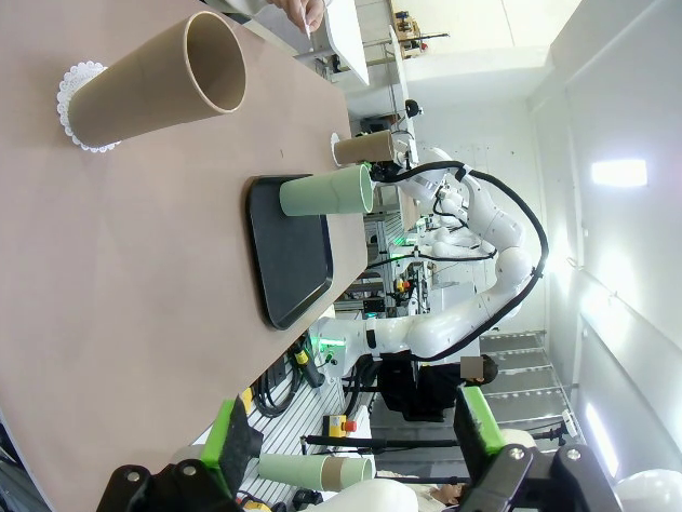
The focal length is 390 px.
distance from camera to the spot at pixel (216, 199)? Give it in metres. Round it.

0.52 metres

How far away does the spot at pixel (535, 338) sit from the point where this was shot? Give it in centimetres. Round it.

563 centimetres

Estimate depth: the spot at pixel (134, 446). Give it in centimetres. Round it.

33 centimetres

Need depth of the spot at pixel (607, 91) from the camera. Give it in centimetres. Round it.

256 centimetres

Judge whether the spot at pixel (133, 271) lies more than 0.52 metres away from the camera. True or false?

False

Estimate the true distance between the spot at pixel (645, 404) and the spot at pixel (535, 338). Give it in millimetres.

3502 millimetres

